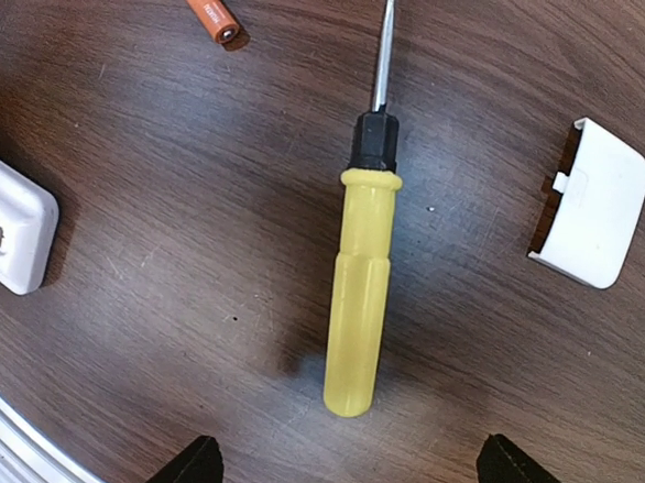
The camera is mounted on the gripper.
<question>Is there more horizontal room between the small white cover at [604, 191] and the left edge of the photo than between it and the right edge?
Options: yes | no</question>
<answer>yes</answer>
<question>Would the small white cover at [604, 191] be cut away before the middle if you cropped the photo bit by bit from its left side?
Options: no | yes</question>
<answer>no</answer>
